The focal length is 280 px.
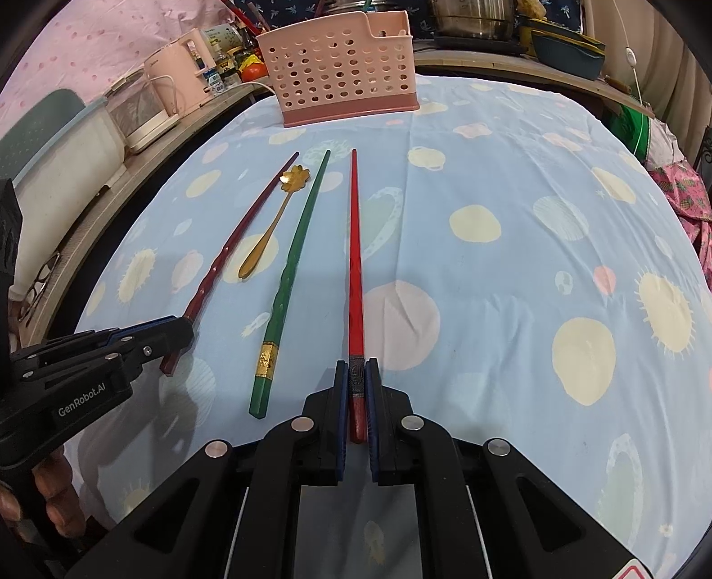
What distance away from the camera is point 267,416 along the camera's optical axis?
0.12m

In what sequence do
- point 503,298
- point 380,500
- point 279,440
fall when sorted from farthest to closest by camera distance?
point 503,298
point 380,500
point 279,440

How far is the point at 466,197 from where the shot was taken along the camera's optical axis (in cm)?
17.9

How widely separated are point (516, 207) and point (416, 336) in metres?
0.12

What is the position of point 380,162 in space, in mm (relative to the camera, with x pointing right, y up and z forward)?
(21, 108, 222)

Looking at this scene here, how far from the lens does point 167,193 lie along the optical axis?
0.999 ft

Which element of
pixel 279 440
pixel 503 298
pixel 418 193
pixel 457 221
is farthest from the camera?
pixel 418 193

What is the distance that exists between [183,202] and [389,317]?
0.923 feet

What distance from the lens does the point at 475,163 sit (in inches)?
7.92

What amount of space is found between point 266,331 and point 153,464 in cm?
11.8

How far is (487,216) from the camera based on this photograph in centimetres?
16.5

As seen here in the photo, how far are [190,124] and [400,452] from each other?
0.60m

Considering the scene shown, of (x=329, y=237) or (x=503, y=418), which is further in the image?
(x=329, y=237)

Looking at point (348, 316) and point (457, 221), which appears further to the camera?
point (457, 221)

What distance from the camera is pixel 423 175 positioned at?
0.659 ft

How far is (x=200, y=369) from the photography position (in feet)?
0.47

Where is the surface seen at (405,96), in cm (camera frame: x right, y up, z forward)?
(6.1, 24.4, 28.7)

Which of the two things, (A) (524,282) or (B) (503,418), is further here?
(A) (524,282)

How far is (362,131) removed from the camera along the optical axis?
26.7 cm

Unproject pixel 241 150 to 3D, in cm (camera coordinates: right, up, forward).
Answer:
(-15.0, 18.3, 31.0)

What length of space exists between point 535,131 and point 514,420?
302mm

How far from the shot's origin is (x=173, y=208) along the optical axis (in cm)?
27.1

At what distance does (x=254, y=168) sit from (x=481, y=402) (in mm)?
293
